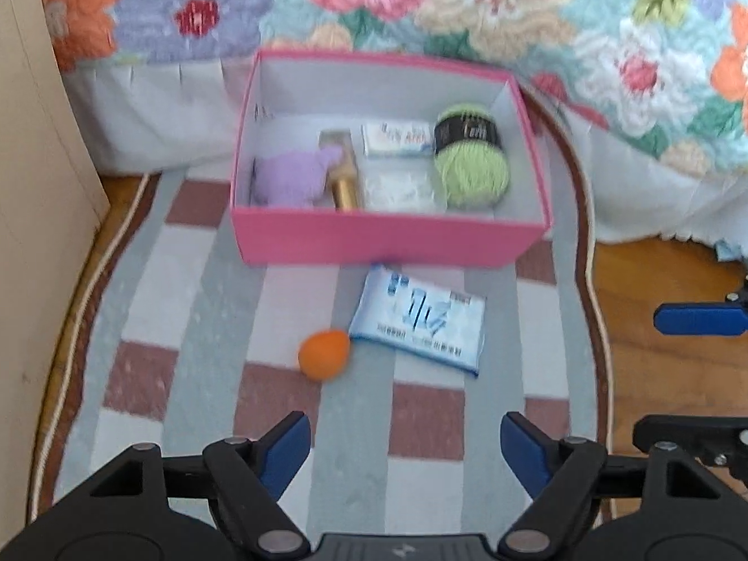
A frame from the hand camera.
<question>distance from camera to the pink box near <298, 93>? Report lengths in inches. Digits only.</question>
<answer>16.2</answer>
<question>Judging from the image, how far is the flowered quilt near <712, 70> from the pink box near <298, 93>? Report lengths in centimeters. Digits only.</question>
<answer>43.5</answer>
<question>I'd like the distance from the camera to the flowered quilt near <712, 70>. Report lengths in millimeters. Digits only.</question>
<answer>264</answer>
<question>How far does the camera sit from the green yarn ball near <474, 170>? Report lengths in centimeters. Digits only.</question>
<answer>40.3</answer>
